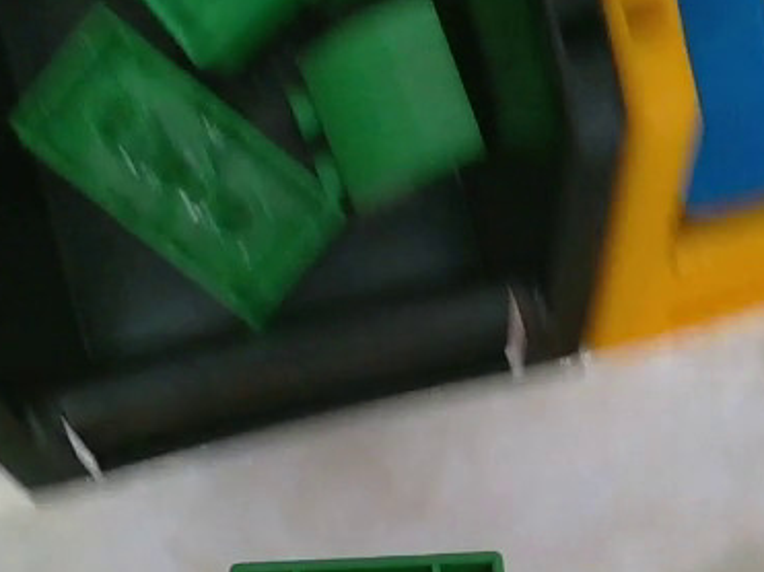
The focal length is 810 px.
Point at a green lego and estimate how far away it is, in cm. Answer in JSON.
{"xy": [114, 118], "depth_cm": 17.0}
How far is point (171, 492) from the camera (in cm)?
20.0
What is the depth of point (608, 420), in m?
0.207
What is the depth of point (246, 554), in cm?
20.2
